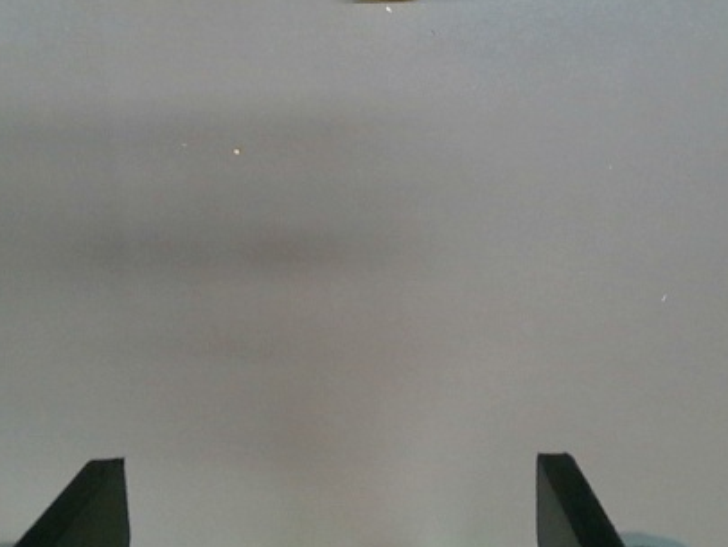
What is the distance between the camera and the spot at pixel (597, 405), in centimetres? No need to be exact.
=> around 65 cm
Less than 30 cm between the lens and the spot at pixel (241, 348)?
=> no
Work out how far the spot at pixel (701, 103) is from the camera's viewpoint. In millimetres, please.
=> around 548 mm
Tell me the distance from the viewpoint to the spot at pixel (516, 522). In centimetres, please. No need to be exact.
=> around 70 cm
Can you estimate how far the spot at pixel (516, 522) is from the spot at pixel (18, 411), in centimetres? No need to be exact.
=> around 50 cm
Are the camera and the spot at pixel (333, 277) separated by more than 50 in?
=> no
